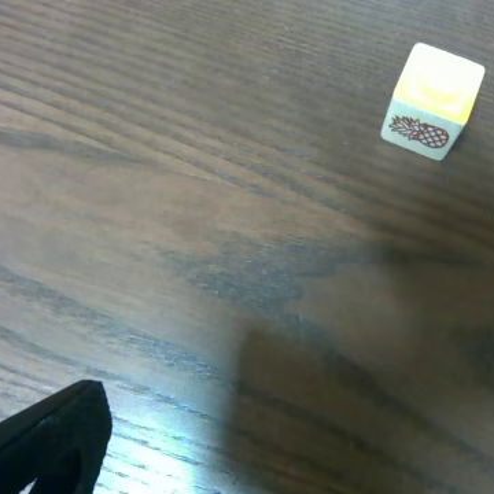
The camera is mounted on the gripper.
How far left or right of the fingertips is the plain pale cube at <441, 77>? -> right by 5.1 centimeters
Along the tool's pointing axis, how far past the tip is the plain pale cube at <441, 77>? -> 11.1 centimeters
